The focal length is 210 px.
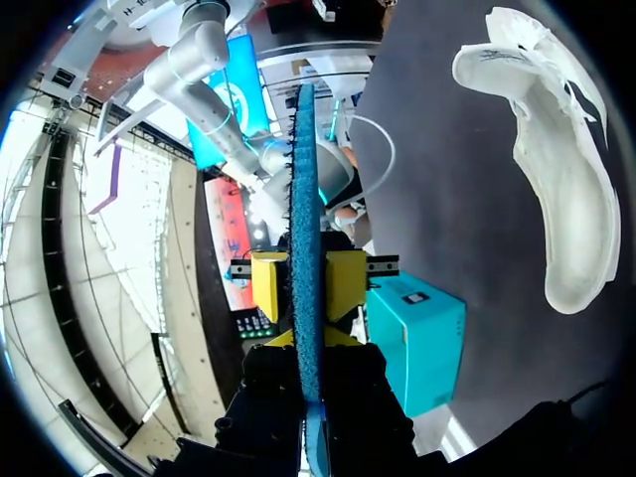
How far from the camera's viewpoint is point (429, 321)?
32.6 cm

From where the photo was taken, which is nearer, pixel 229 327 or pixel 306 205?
pixel 306 205

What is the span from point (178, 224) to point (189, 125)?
4.417 metres

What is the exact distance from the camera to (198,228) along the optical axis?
533.2cm

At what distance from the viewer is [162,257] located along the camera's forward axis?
4.345 metres

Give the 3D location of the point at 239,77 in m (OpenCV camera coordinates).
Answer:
(-0.560, -1.227, 1.112)

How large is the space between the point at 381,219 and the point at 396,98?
1.533 ft

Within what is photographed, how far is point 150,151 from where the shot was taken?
3.613 meters

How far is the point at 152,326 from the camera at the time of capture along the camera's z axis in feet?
12.417

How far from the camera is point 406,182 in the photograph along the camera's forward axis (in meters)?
0.501

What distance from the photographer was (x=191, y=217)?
5.133 meters

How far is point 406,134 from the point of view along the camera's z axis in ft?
1.389

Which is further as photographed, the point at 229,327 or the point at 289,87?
the point at 229,327

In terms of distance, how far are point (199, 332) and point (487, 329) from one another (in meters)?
5.996

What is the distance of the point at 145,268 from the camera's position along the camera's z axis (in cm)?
384.4

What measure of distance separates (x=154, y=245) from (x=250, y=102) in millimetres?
4713

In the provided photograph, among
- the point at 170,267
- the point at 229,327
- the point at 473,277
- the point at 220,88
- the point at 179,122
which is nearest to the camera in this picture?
the point at 473,277

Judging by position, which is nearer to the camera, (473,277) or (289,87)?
(473,277)

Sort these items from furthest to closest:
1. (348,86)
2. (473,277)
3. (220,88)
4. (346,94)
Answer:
(346,94)
(348,86)
(220,88)
(473,277)

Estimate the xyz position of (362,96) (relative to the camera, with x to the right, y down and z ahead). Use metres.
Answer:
(0.164, -0.523, 0.604)

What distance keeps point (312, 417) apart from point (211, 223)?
6.584 meters

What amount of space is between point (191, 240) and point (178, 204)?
1.086m

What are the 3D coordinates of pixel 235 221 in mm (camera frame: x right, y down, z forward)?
(-2393, -662, 5875)
